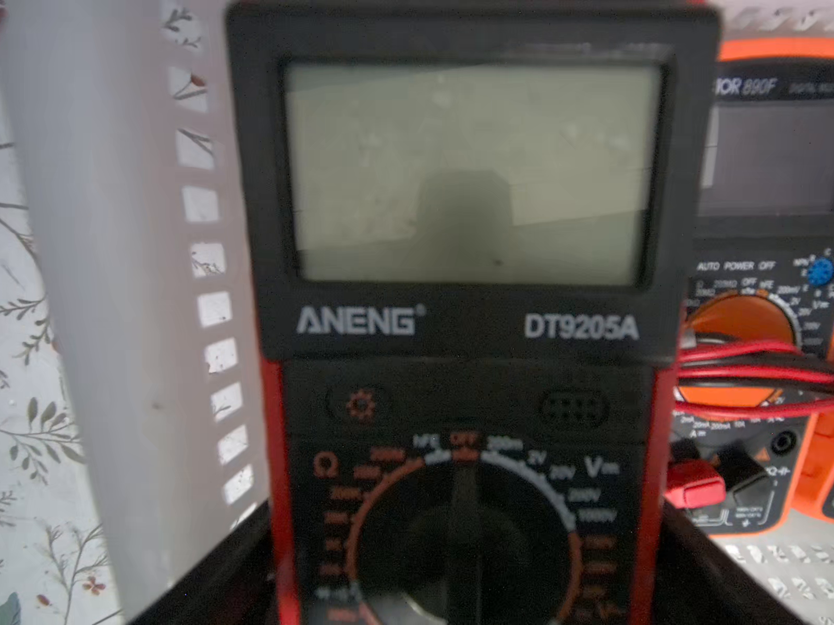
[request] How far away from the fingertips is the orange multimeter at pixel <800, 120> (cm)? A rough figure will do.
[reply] From the end effector fingertips to the orange multimeter at pixel <800, 120> it is 15 cm.
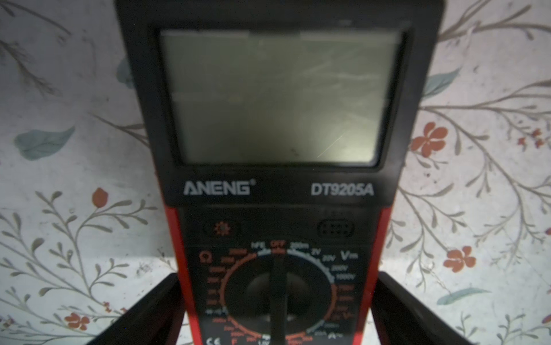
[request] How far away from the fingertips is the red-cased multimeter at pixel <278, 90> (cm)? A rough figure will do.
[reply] From the end effector fingertips to the red-cased multimeter at pixel <278, 90> it is 8 cm.
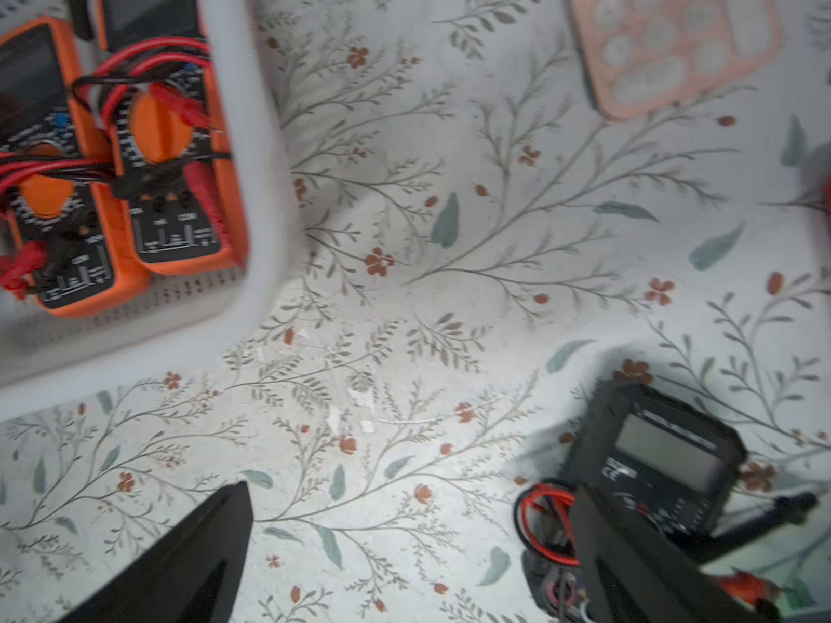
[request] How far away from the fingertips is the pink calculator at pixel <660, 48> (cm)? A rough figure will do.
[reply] From the end effector fingertips to the pink calculator at pixel <660, 48> it is 25 cm.
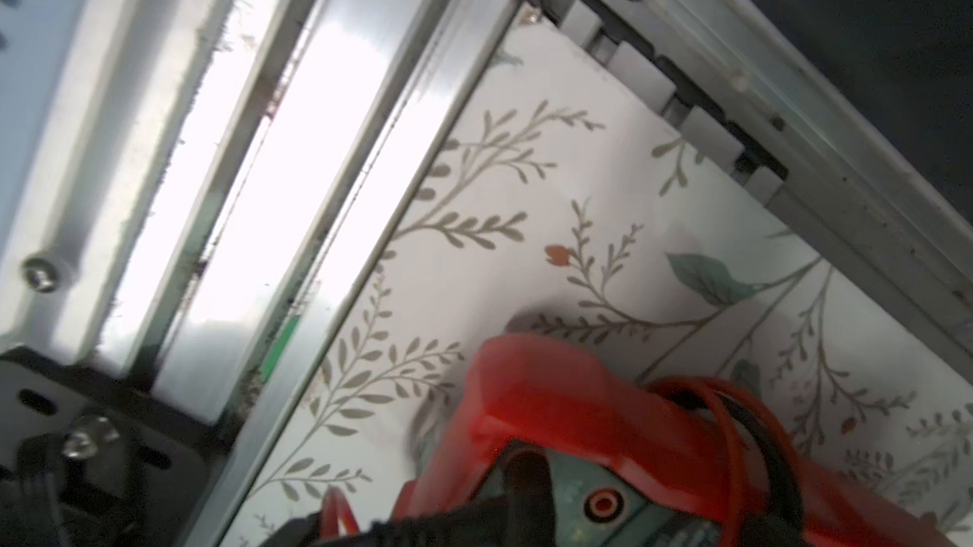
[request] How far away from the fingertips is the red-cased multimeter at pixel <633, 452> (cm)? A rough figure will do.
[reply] From the end effector fingertips to the red-cased multimeter at pixel <633, 452> it is 3 cm.
